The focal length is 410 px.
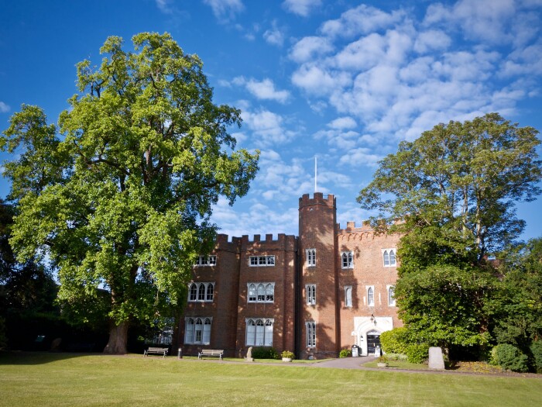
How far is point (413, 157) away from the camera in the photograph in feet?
85.2

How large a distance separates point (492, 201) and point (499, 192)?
2.25 feet

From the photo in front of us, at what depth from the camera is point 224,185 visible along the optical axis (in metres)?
24.9

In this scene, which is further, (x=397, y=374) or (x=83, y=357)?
(x=83, y=357)

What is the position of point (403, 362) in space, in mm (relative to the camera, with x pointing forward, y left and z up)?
(23562, -7622, -9164)

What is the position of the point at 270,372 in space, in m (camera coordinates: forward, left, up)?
(19.38, 0.02, -8.01)

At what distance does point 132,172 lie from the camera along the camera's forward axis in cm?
2339

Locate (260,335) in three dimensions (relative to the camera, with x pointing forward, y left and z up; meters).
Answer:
(32.59, 0.83, -10.51)

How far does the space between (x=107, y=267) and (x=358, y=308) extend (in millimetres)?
19803

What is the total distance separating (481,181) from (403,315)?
9.06 meters

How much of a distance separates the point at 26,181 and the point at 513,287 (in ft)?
90.5

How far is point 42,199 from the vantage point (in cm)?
2095

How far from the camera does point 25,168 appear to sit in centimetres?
2311

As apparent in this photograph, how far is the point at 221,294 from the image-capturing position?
33.4 metres

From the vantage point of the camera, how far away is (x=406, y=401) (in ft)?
39.4

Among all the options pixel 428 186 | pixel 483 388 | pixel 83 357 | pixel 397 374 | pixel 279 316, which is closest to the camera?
pixel 483 388

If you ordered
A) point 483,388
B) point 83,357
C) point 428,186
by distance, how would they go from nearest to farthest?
point 483,388, point 83,357, point 428,186

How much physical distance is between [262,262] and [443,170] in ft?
54.6

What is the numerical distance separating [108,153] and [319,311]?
19.4 metres

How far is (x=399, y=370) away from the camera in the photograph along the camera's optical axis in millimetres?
19781

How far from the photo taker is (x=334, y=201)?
34344 millimetres

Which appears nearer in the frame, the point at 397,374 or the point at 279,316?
the point at 397,374

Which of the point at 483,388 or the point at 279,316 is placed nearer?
the point at 483,388
